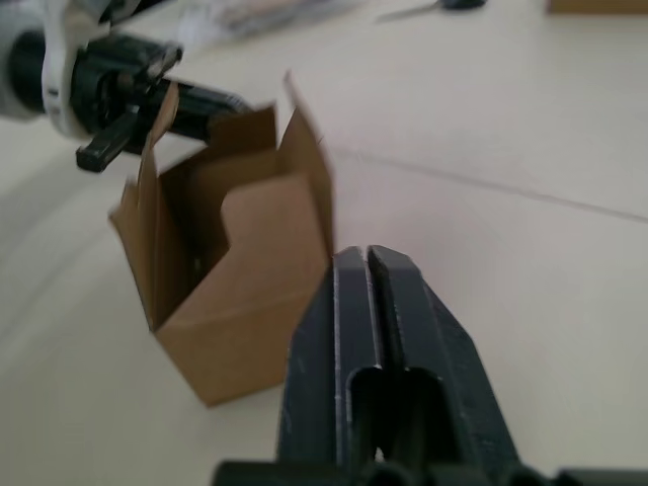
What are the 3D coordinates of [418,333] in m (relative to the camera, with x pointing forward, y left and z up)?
(0.063, -0.015, -0.015)

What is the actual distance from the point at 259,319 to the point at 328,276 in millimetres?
80

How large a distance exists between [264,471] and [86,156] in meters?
0.199

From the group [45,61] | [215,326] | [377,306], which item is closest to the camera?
[377,306]

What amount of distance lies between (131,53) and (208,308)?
0.585 ft

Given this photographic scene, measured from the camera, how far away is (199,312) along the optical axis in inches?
5.61

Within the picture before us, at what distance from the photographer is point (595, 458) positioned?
0.462 feet

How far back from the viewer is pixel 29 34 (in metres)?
0.233

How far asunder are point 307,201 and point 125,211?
0.220 feet

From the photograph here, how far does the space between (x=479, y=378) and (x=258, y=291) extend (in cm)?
9.8

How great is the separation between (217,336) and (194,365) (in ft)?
0.061

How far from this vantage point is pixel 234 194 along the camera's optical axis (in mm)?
148

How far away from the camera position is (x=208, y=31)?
0.506m

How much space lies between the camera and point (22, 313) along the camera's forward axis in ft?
0.791

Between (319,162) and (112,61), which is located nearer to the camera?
(319,162)

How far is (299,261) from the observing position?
14.8cm

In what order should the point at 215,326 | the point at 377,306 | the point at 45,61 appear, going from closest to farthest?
the point at 377,306, the point at 215,326, the point at 45,61

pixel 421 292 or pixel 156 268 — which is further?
pixel 156 268

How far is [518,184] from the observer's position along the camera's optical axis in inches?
9.77

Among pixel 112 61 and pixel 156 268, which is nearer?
pixel 156 268

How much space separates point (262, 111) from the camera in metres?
0.205

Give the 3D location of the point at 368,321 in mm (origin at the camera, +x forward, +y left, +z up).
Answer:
(66, -7, -14)

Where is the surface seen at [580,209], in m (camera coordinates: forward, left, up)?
(0.225, -0.146, 0.016)
